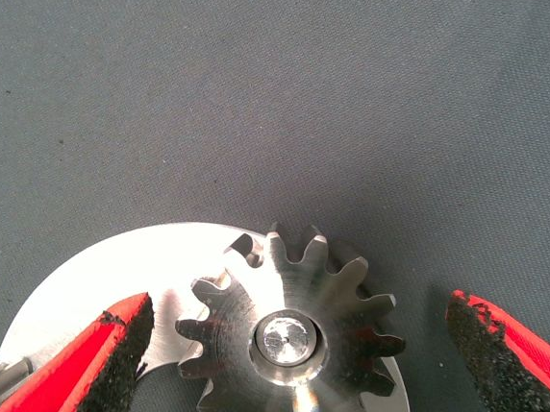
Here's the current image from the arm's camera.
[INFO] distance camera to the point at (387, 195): 0.117 meters
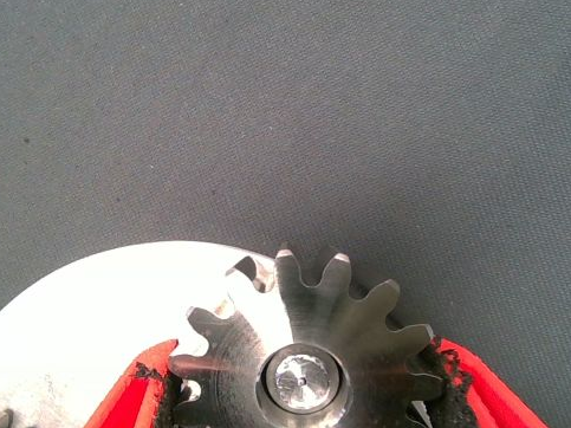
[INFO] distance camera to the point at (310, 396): 0.077 meters
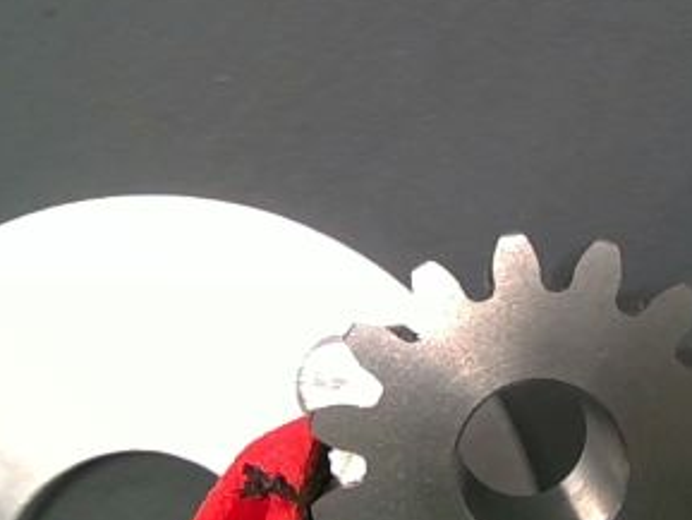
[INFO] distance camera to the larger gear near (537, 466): 0.154 meters
